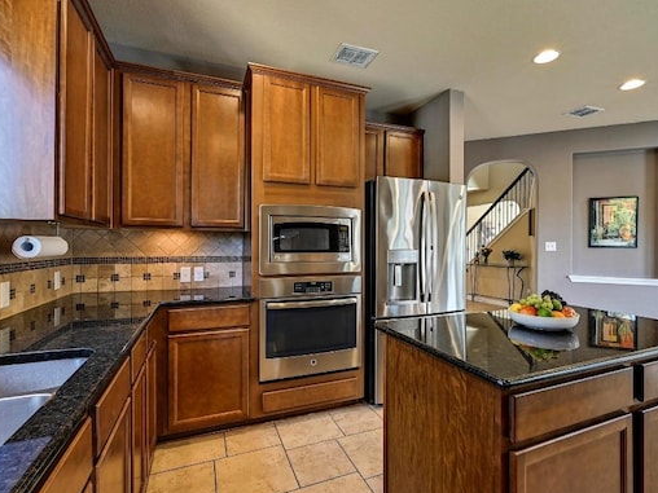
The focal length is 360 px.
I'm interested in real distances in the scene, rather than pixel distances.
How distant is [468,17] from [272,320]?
240 cm

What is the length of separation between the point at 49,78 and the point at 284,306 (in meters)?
1.77

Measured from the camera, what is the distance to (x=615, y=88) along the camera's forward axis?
3.39 metres

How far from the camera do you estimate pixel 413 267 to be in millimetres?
2962

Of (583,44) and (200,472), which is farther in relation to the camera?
(583,44)

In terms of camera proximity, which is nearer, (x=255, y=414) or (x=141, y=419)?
(x=141, y=419)

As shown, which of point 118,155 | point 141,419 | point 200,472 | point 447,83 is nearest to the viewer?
point 141,419

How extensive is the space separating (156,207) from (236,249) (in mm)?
751

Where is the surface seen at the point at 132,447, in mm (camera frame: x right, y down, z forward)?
(-824, 844, 1536)

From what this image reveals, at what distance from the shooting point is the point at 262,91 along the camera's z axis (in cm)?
259

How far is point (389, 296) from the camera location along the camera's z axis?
2.90 m

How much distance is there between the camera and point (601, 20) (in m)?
2.31

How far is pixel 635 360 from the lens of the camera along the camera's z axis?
4.16 feet

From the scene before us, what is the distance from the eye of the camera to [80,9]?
5.95ft

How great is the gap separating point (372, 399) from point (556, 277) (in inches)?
132

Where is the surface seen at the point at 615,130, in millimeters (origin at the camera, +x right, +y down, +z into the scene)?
(3696, -1502, 4560)

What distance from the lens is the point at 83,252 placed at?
273 centimetres

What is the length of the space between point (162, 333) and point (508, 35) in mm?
3079

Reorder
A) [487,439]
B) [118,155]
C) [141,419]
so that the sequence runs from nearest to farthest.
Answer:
1. [487,439]
2. [141,419]
3. [118,155]

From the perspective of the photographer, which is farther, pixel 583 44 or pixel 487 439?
pixel 583 44

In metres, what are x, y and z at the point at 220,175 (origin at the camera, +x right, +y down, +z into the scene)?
(-0.82, -0.54, 2.75)

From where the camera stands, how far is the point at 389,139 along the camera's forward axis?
139 inches

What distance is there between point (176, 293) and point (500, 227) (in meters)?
6.97
